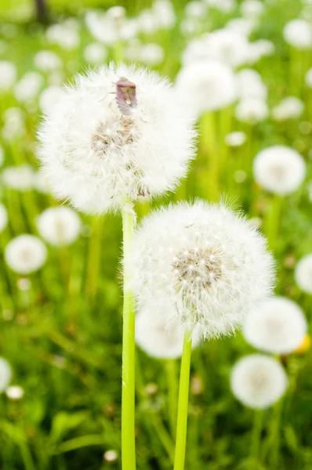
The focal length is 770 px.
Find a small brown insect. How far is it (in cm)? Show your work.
Pixel: (125, 95)
Opposite edges: (124, 77), (128, 115)
Size in pixels = √((128 - 124)² + (115 - 77)²) = 38 px
True size ≈ 1.1 cm
Depth = focal length × true size / size in pixels = 770 × 1.1 / 38 = 22.3 cm
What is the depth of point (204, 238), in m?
0.239
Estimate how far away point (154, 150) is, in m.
0.236
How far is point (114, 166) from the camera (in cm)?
23.2
